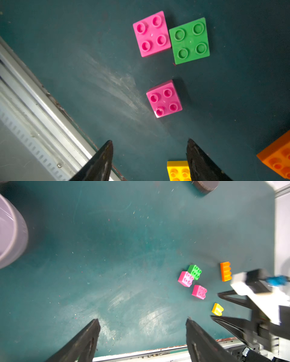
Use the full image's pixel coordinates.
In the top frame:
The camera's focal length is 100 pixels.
1. Say how far the yellow brick @ <177, 170> is from the green brick @ <189, 40>. [inches] Roughly is fine.
6 inches.
2. Given the pink brick @ <151, 33> and the yellow brick @ <177, 170>, return the one closer to the camera.
The pink brick.
3. Give the depth of the green brick @ <189, 40> relative to the camera. [inches] Roughly is fine.
4 inches.
